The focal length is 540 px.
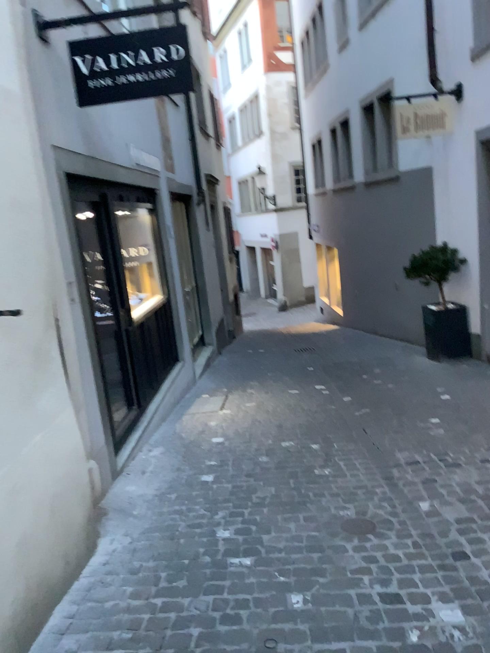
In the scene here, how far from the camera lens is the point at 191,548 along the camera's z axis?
269cm

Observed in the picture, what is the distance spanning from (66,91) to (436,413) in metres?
3.81

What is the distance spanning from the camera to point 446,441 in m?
3.99

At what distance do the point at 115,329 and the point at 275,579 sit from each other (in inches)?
105

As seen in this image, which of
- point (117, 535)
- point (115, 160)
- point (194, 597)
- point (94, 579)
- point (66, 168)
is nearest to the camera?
point (194, 597)

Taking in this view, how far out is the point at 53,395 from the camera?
2.39 meters

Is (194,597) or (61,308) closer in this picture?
(194,597)

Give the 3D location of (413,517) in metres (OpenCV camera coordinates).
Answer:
(0.89, 1.04, 2.86)

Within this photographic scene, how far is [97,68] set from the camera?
11.0 ft

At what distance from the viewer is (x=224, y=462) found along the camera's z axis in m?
3.96

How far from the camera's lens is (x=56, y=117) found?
3418 mm

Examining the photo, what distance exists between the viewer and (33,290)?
7.50ft

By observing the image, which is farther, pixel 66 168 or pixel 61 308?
pixel 66 168

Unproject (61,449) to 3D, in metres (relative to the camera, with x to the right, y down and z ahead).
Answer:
(-0.81, 0.57, 2.41)

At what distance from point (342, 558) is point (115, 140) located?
380cm

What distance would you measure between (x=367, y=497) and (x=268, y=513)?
0.60 metres

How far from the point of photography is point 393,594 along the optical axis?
220 centimetres

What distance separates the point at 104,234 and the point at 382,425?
9.08ft

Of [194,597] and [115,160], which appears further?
[115,160]

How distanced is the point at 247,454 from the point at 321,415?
1.11 m

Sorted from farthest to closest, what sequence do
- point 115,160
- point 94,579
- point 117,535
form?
point 115,160, point 117,535, point 94,579

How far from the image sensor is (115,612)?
221cm

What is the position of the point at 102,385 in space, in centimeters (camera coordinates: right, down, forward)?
(-100, 47, 385)
